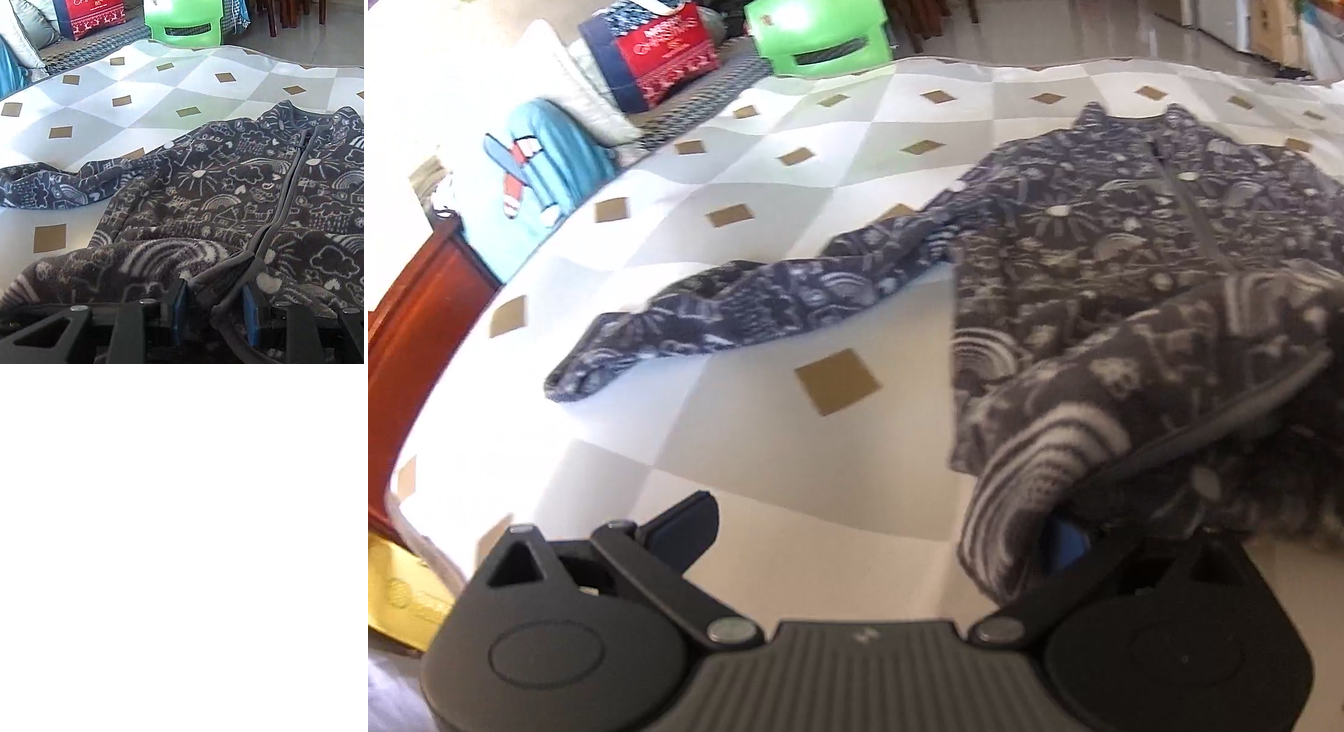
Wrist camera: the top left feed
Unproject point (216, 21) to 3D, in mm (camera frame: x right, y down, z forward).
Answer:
(101, -536, 946)

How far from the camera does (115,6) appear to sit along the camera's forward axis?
1.088m

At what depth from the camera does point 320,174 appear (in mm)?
354

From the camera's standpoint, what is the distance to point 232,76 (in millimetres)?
759

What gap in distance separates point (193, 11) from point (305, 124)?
2.299ft

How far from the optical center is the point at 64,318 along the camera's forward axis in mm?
80

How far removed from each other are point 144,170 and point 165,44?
744 millimetres

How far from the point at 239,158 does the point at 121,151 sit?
0.220 m

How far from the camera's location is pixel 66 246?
368mm

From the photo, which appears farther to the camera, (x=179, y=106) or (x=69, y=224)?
(x=179, y=106)

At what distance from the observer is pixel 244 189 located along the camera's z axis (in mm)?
362

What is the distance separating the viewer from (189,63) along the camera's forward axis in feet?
2.699

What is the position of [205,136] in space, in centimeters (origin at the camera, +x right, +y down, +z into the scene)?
(3.3, -6.3, 43.7)

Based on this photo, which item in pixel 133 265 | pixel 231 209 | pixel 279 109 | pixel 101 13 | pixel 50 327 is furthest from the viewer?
pixel 101 13

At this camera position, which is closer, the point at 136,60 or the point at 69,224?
the point at 69,224

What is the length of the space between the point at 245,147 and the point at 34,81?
603 mm

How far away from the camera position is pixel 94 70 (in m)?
0.824

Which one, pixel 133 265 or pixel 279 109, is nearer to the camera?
pixel 133 265

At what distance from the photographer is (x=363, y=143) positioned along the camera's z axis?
1.217 ft

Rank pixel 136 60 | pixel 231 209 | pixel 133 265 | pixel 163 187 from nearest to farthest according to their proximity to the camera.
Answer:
pixel 133 265 → pixel 231 209 → pixel 163 187 → pixel 136 60

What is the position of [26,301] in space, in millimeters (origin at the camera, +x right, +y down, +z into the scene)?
(-97, 69, 165)

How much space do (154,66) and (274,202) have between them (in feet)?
2.091

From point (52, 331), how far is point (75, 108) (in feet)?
2.139
